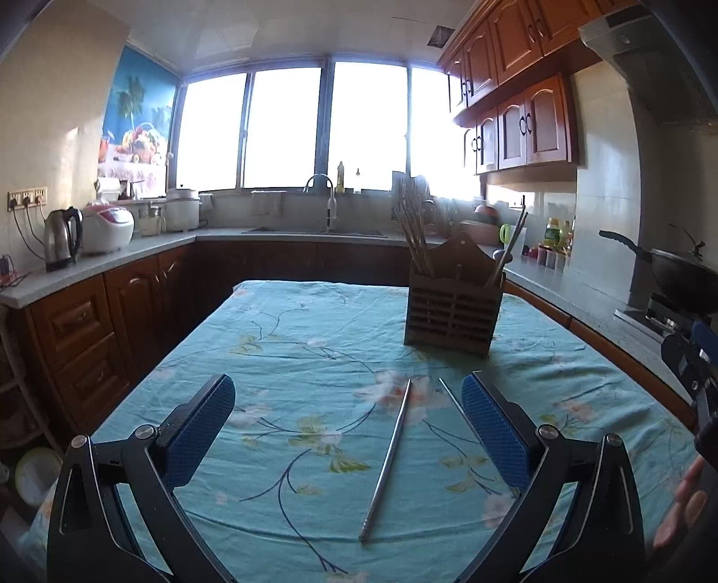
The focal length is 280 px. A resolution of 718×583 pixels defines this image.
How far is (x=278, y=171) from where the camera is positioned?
197.0 cm

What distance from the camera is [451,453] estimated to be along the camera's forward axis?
21.7 cm

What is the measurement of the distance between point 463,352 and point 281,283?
0.483 m

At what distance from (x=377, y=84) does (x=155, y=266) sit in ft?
6.700

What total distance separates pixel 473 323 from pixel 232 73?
2579mm

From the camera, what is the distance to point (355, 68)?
170.2 centimetres

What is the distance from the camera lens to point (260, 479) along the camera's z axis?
0.183 m

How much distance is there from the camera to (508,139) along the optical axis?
113.5 centimetres

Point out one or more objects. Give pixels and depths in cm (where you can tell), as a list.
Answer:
- kettle [63,240]
- teal flowered tablecloth [287,358]: 37.1 cm

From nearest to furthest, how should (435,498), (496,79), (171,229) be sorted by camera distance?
(435,498) < (496,79) < (171,229)

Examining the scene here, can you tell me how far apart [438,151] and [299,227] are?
1247mm

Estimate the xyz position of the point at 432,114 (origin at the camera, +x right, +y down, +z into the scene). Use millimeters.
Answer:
(703, -1451, 1813)

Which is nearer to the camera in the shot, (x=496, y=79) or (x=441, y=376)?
(x=441, y=376)

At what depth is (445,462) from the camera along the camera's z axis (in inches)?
8.16

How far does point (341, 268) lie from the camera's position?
1430mm

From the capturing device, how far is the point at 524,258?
3.807ft

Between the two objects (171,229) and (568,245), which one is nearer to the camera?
(568,245)

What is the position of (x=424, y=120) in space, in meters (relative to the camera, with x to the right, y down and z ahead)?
(0.626, -1.387, 1.830)
